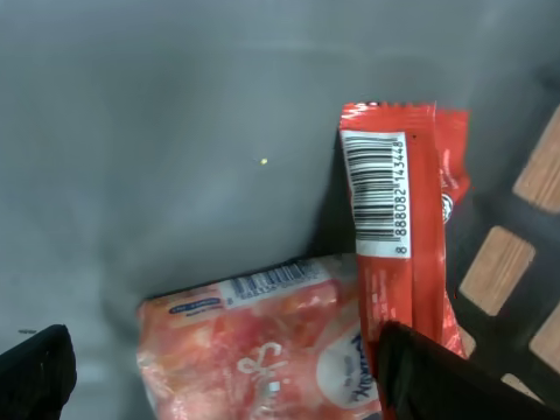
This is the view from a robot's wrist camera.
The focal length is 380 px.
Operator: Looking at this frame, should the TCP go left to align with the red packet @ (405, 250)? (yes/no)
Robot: No.
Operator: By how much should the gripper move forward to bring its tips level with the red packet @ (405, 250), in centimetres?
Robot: 0.9 cm.
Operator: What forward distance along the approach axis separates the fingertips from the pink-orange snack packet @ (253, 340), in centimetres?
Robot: 0.8 cm.
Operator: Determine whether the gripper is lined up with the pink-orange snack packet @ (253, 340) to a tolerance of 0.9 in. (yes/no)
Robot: Yes.
